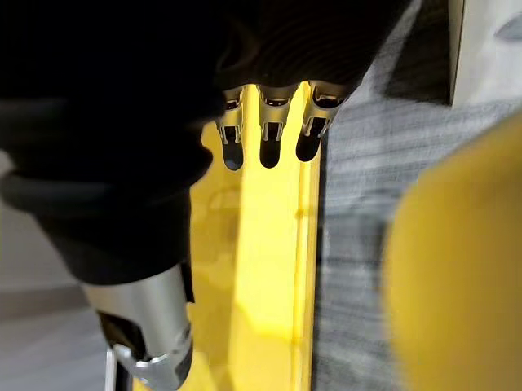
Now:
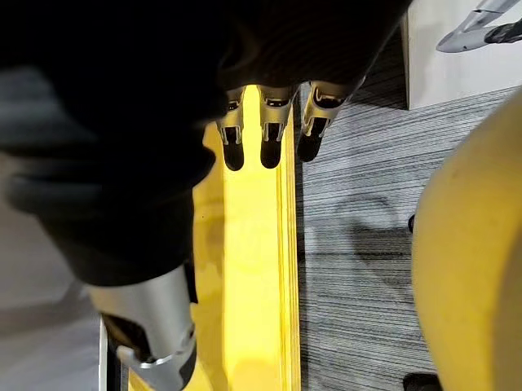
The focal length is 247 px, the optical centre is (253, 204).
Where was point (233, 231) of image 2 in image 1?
[247, 228]
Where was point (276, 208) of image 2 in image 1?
[294, 207]
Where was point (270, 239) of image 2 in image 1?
[286, 239]
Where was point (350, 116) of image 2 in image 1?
[384, 110]
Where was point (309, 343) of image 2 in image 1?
[320, 353]
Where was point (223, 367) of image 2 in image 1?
[228, 369]
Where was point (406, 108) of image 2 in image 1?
[449, 104]
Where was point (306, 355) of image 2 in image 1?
[315, 365]
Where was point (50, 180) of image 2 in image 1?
on the gripper
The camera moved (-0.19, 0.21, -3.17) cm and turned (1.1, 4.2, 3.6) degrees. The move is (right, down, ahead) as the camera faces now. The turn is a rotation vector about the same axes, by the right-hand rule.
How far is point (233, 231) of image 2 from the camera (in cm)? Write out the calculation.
Match in image 1: (247, 228)
Lens distortion: small
Without the rotation = (247, 228) rotated by (-1.1, -4.2, -3.6) degrees = (230, 234)
Parallax in x = 230 - 233 = -3 px, too small to triangulate
Depth ≈ 53.8 cm
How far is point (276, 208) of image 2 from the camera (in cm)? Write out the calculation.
Match in image 1: (294, 207)
Lens distortion: small
Without the rotation = (294, 207) rotated by (-1.1, -4.2, -3.6) degrees = (276, 210)
Parallax in y = 210 - 208 = 2 px, too small to triangulate
Depth ≈ 49.9 cm
